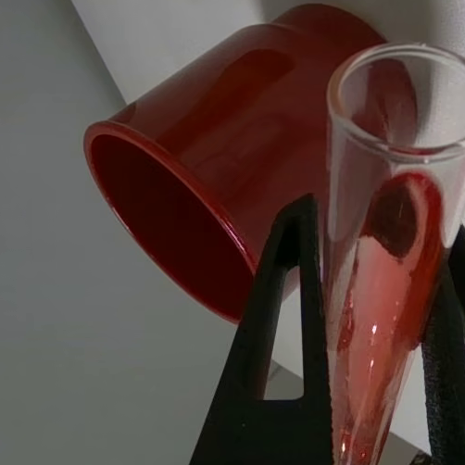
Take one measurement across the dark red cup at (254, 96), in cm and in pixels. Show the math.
Real span ≈ 10.9 cm
Edge pixels: (145, 249), (322, 4)
Span in the image = sqrt((322 - 145)^2 + (249 - 4)^2) = 302 px
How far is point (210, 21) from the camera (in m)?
0.261
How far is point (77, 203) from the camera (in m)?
0.381
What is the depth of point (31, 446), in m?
0.408
